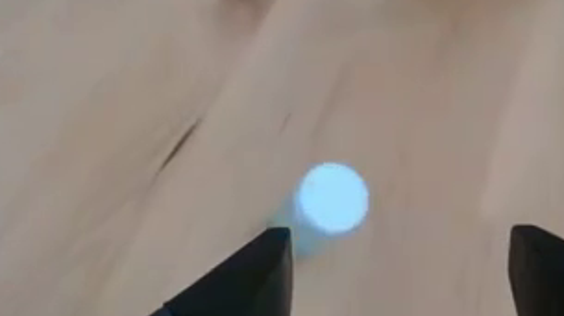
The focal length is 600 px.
Question: Let's figure out how wide the white cap is. Give it in metres.
Answer: 0.027 meters

